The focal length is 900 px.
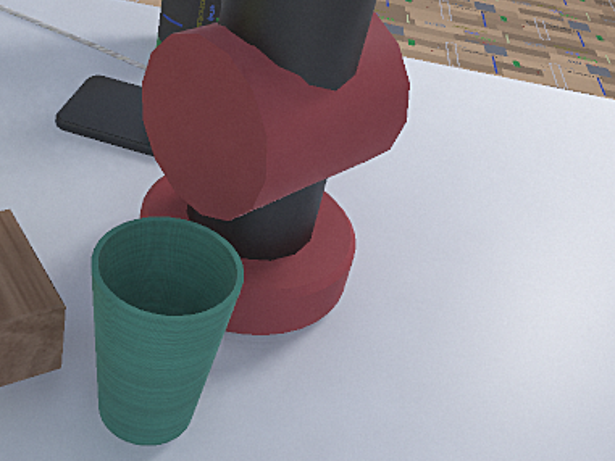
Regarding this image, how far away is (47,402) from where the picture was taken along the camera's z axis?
44.2 cm

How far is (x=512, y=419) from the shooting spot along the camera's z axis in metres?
0.50

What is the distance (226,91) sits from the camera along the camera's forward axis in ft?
1.39

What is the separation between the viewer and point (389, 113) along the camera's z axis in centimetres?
48.0

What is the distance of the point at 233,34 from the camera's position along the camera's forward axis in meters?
0.43

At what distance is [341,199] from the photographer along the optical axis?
62.6 cm

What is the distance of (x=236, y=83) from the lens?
417 mm

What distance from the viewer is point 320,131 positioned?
442 millimetres

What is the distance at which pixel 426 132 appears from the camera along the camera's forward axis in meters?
0.72
